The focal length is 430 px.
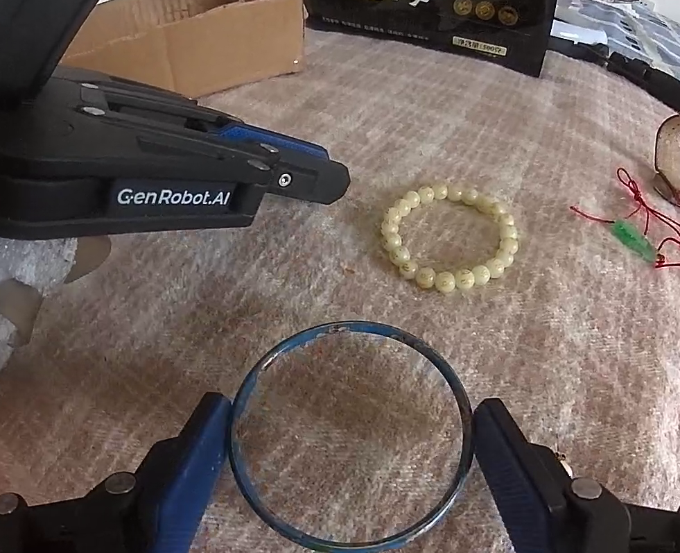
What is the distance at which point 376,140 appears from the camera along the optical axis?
0.751 ft

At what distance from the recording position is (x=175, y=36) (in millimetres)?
222

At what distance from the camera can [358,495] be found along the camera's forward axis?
113 millimetres

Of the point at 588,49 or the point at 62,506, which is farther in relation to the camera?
the point at 588,49

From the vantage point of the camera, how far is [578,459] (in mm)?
114

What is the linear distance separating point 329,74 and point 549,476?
0.292m

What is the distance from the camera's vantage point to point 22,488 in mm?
106

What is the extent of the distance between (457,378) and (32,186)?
12.3 cm

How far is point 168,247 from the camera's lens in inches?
6.90

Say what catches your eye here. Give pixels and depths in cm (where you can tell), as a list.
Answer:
- open cardboard box (206, 41): 23.8 cm
- thin blue bangle (345, 327)
- cream bead bracelet (394, 229)

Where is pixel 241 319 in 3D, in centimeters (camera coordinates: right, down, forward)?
(-3.6, 1.6, 15.2)

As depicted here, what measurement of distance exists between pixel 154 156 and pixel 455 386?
10.4 centimetres

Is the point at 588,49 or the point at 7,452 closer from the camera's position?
the point at 7,452

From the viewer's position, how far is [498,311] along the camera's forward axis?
6.05 inches

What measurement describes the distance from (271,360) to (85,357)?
7.7cm

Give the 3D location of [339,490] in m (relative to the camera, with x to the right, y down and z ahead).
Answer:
(0.000, 0.063, 0.114)

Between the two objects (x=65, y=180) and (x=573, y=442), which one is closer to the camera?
(x=65, y=180)

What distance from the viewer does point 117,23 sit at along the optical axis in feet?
1.044
